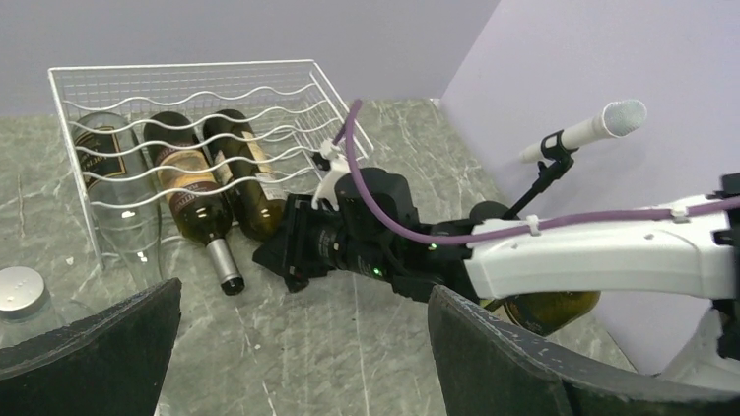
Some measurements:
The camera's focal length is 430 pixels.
[request] What advance is still needed to bring the fingertips level with the silver lid?
[reply] 5.8 cm
[request] To center the gripper on the silver lid, go left or right?
[reply] Left
